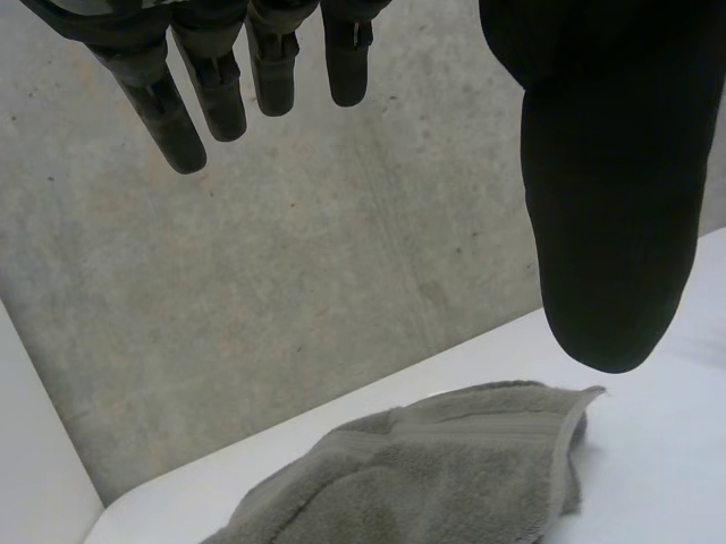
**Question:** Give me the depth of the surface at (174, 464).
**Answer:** 68.6 centimetres

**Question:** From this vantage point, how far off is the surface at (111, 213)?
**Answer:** 64.8 centimetres

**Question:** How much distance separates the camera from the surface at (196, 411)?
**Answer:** 69.0 centimetres

